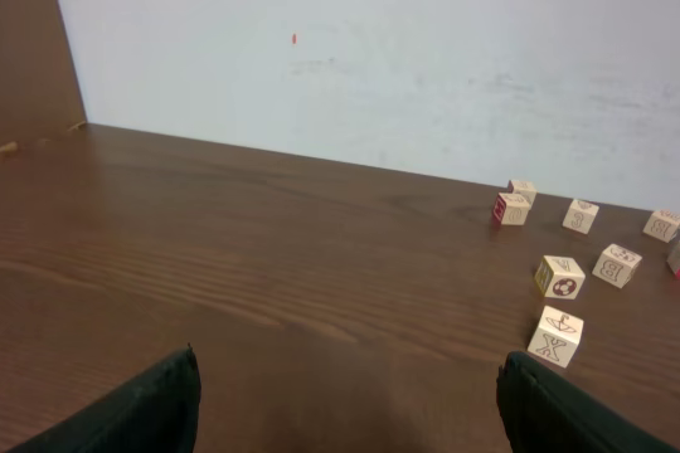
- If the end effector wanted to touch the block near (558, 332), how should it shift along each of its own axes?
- right 15.7 cm, down 13.4 cm, forward 17.0 cm
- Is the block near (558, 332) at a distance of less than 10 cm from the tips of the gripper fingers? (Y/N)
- N
